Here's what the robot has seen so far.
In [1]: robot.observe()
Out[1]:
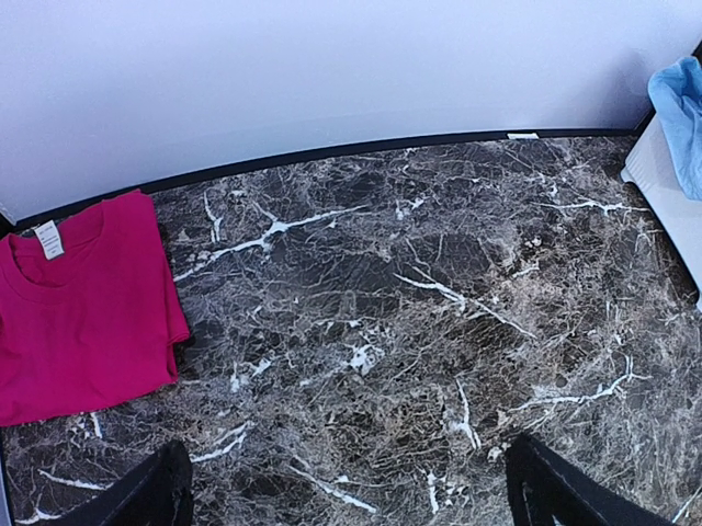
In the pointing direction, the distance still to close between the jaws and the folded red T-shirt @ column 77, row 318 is 19 cm.
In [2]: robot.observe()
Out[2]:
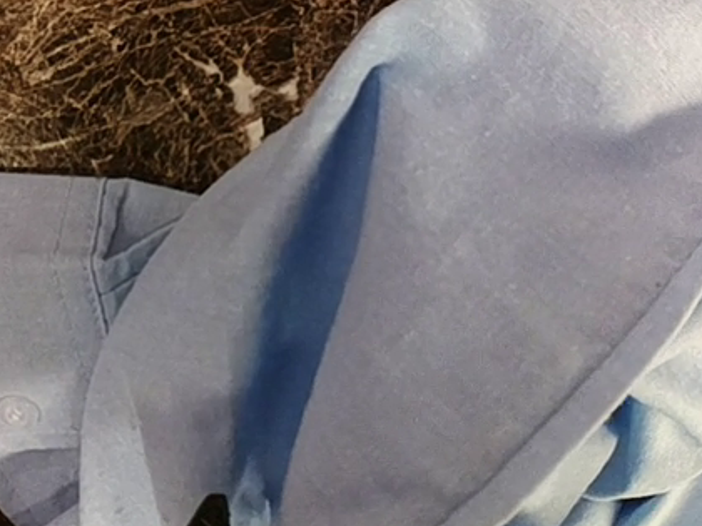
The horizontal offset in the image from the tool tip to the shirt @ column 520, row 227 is 4 cm right.
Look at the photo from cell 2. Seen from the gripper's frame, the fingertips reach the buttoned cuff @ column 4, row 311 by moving 7 cm left, 1 cm up and 5 cm forward.
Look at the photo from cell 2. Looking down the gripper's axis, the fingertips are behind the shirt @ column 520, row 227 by 2 cm.
